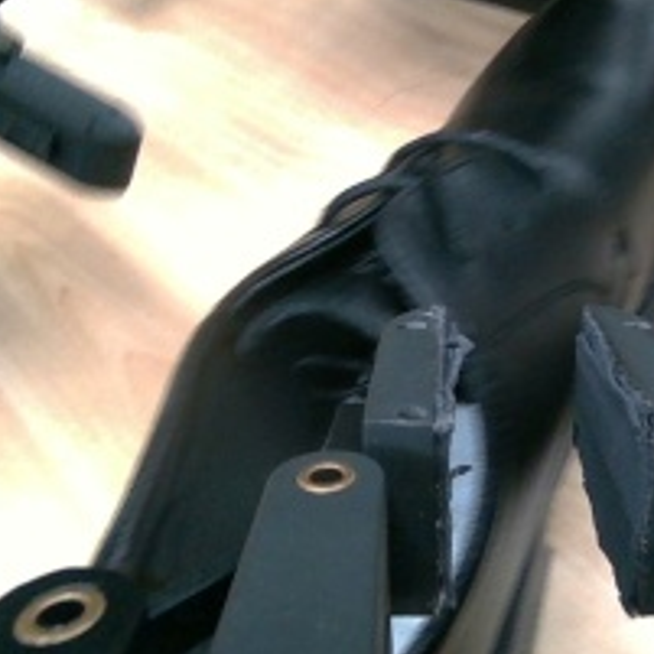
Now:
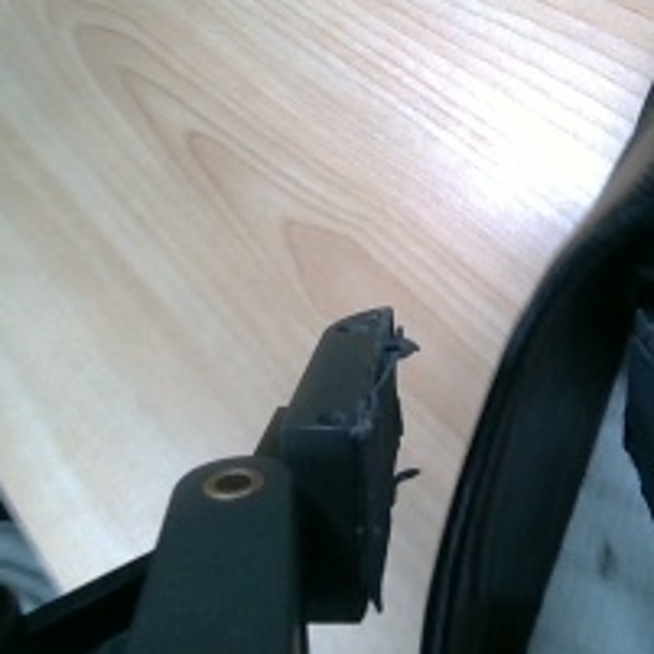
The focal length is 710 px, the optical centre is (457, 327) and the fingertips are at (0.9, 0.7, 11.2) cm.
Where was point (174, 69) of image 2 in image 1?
[54, 239]
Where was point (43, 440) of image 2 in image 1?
out of view
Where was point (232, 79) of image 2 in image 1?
[99, 245]
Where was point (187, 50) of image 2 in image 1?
[66, 223]
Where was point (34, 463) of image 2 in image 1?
out of view
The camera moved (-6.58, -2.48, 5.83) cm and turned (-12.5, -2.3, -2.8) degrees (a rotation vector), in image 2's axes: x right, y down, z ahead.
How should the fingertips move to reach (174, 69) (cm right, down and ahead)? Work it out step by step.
Match in image 1: (54, 239)
Lens distortion: small
Corrected for the turn = (54, 239) rotated by (12.5, 2.3, 2.8) degrees = (79, 58)
Shift in x = 79 - 174 = -95 px
Pixels from centre = 79 - 457 = -378 px
Depth = (focal length × move right - pixels from centre × move ahead) / shift = (710 × (-6.58) - (-378) × 5.83) / (-95) = (-4671.8 - (-2203.74)) / (-95) = -2468.06 / (-95) = 26.0 cm
Right of the camera = (x - centre x) × depth / focal length = (174 - 457) × 26.0 / 710 = -10.4 cm
Down from the camera = (y - centre y) × depth / focal length = (69 - 327) × 26.0 / 710 = -9.4 cm
Offset = (right, down, depth) - fingertips = (-10.4, -9.4, 26.0) - (0.9, 0.7, 11.2) = (-11.3, -10.1, 14.8) cm
Between the fingers? no
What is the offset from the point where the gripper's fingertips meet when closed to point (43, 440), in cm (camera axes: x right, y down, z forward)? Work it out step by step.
Match in image 1: out of view, so can't triangulate
Depth ≈ 23.1 cm
Right of the camera = (x - centre x) × depth / focal length = (43 - 457) × 23.1 / 710 = -13.5 cm
Down from the camera = (y - centre y) × depth / focal length = (440 - 327) × 23.1 / 710 = 3.7 cm
Offset = (right, down, depth) - fingertips = (-13.5, 3.7, 23.1) - (0.9, 0.7, 11.2) = (-14.4, 3.0, 11.9) cm
Between the fingers? no
